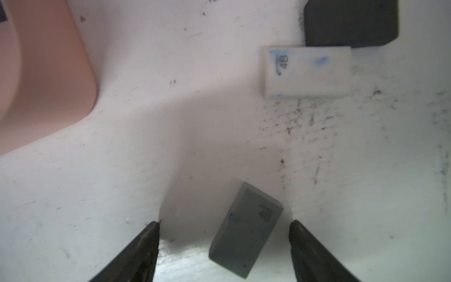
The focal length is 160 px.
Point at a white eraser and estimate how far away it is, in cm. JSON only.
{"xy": [304, 72], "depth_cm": 8.5}
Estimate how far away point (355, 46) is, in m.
0.09
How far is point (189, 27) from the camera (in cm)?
9.2
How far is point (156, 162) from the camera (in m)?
0.10
